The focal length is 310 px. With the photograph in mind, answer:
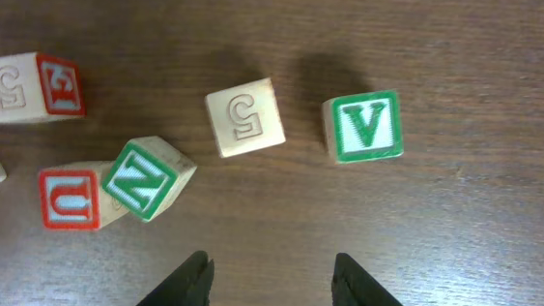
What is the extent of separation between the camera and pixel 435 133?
170mm

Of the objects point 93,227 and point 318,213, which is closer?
point 93,227

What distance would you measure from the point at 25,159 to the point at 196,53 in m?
0.12

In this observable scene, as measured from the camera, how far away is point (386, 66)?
0.551 ft

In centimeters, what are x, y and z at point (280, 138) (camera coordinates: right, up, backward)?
(0.4, 0.6, -14.4)

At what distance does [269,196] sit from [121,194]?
3.01 inches

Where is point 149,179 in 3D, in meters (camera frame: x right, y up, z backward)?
(-0.058, -0.013, -0.148)

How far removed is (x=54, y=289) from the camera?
0.625 ft

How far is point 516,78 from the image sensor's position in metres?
0.17

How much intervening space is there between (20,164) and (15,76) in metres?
0.06

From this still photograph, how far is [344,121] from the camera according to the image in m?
0.14

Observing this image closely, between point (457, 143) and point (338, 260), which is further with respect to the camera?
point (457, 143)

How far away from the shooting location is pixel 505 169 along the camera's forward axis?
0.17 m

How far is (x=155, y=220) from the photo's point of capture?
0.18 metres

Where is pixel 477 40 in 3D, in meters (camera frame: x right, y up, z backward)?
(0.109, 0.059, -0.165)

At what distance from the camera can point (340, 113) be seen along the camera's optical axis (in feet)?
0.46

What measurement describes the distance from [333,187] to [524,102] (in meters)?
0.11

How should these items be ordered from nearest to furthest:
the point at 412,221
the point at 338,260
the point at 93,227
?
1. the point at 338,260
2. the point at 93,227
3. the point at 412,221

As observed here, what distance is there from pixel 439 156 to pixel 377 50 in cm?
6.7

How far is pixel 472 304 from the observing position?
179mm

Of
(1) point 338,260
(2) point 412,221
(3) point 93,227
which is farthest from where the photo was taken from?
(2) point 412,221

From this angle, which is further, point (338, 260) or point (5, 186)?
point (5, 186)

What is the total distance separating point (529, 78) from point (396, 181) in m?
0.09
